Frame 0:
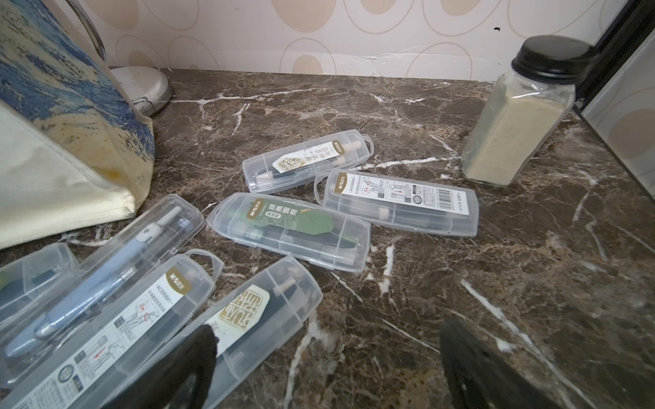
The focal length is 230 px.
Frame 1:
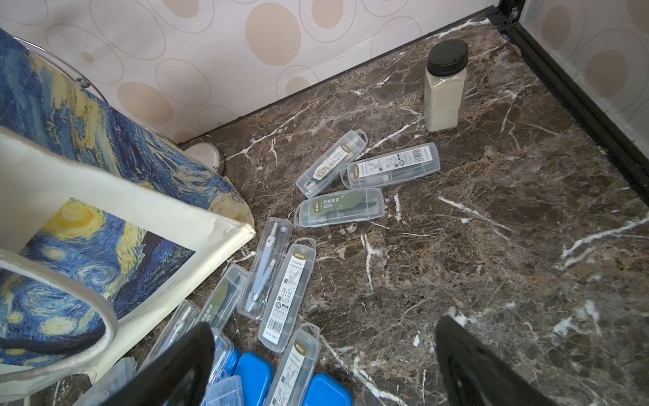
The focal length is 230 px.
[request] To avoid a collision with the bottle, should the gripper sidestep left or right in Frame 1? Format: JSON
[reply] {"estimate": "left"}
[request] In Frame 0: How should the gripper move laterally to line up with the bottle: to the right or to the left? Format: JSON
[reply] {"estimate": "right"}
